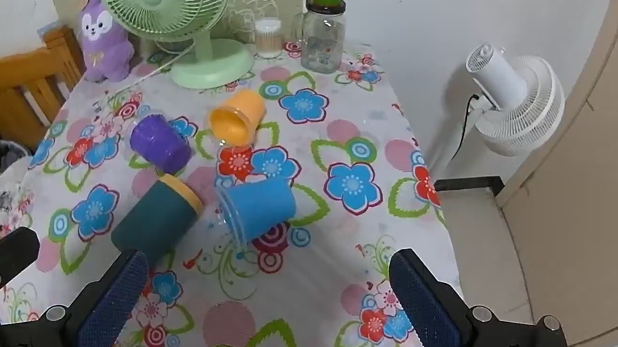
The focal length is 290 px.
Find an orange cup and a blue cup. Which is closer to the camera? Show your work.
Orange cup: pixel (245, 115), depth ~ 38.5 cm
Blue cup: pixel (253, 208), depth ~ 29.7 cm
Compare the depths: 29.7 < 38.5
Closer to the camera: blue cup
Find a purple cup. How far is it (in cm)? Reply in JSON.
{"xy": [153, 138], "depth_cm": 37.2}
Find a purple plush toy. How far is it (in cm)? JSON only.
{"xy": [106, 46], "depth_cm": 50.9}
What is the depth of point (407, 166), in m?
0.40
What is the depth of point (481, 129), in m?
0.59
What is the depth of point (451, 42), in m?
0.60
